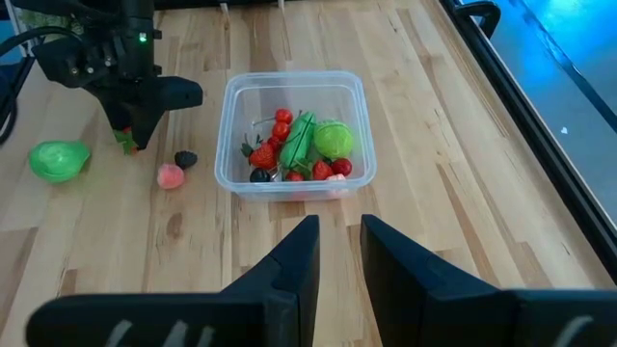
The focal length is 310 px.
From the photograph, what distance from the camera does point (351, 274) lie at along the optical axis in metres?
0.336

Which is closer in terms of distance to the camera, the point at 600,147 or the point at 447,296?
the point at 447,296

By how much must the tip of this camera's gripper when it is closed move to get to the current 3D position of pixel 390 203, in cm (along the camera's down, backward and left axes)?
(1.7, -27.1, -8.2)

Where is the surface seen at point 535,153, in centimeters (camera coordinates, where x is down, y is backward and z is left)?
(-2.9, -42.0, -30.0)

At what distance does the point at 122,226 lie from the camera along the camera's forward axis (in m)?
0.360

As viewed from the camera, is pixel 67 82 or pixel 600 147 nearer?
pixel 67 82

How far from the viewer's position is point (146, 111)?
333 millimetres

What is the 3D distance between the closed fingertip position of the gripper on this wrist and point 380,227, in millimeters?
18

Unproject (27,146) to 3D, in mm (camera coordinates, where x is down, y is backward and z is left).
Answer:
(-39, -419, 390)

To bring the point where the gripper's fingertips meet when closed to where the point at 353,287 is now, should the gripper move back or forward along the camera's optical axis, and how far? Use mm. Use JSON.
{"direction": "forward", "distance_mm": 220}

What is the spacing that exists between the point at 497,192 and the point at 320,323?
271 millimetres

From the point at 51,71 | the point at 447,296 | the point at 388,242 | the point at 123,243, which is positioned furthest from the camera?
the point at 123,243

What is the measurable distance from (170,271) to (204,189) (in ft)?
0.336

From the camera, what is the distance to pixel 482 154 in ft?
1.380

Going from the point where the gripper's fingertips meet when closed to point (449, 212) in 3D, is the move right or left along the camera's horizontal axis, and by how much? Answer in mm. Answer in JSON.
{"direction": "right", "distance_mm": 152}

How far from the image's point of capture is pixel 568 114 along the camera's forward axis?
175.4cm

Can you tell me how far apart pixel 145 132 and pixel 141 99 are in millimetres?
45

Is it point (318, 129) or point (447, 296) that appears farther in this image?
point (318, 129)

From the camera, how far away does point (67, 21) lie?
0.293 metres

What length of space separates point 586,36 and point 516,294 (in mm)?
2872

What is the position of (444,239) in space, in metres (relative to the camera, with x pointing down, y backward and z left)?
(0.074, -0.358, -0.150)

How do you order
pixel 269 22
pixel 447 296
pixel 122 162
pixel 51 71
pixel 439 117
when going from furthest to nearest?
pixel 269 22 > pixel 439 117 > pixel 122 162 > pixel 51 71 > pixel 447 296

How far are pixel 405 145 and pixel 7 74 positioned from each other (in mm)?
621

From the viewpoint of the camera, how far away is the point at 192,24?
56.4 cm

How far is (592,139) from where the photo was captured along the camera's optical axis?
1.661 meters

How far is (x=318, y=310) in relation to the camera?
0.316 metres

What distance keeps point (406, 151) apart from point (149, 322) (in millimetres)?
414
